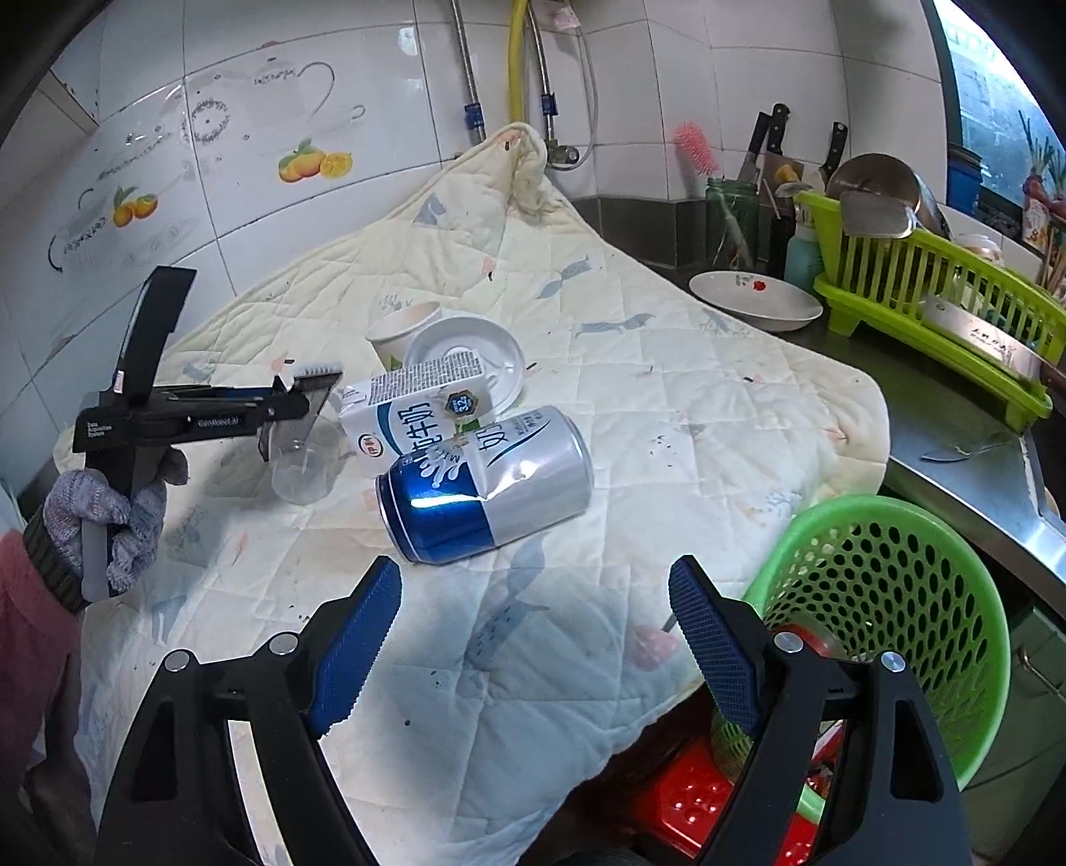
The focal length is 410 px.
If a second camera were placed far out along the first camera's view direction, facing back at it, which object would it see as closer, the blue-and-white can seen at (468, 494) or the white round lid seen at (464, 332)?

the white round lid

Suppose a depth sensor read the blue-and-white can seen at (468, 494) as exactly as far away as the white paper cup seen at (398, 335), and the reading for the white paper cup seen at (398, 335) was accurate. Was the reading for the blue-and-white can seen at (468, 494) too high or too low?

too high

